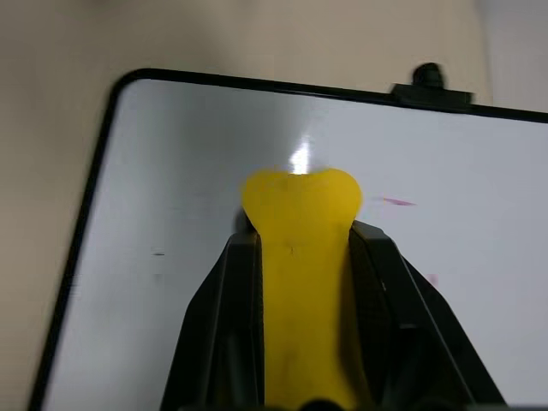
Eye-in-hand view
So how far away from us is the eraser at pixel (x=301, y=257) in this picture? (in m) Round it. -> The camera is 0.09 meters from the eraser at pixel (x=301, y=257).
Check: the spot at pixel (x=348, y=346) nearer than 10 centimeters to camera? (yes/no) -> yes
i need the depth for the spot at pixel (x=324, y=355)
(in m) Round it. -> I'd estimate 0.08 meters.
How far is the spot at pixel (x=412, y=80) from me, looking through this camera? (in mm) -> About 147 millimeters.
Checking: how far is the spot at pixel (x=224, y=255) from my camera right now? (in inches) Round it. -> The depth is 3 inches.
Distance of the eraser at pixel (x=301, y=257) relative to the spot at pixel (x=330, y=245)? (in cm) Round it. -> Approximately 1 centimeter.
